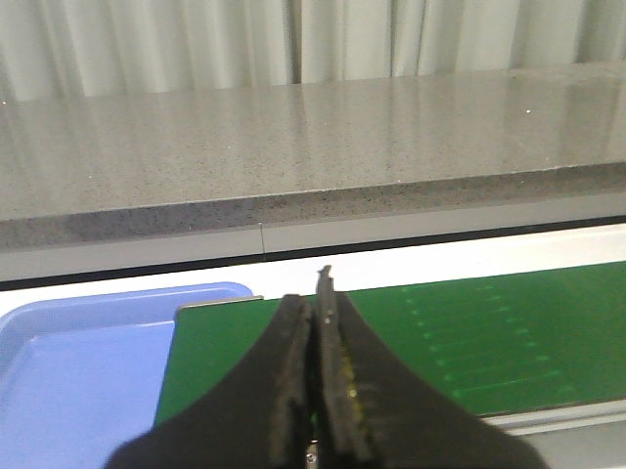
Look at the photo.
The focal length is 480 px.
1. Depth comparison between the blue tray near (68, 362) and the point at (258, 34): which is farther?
The point at (258, 34) sits farther back.
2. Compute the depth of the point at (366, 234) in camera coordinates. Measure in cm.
Looks like 63.4 cm.
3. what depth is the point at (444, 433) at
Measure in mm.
Estimated at 63 mm.
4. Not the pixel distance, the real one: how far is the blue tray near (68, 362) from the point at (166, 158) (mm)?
Somewhere around 340 mm.
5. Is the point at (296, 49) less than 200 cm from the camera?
Yep
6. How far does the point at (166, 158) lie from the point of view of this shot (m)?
Close to 0.727 m.
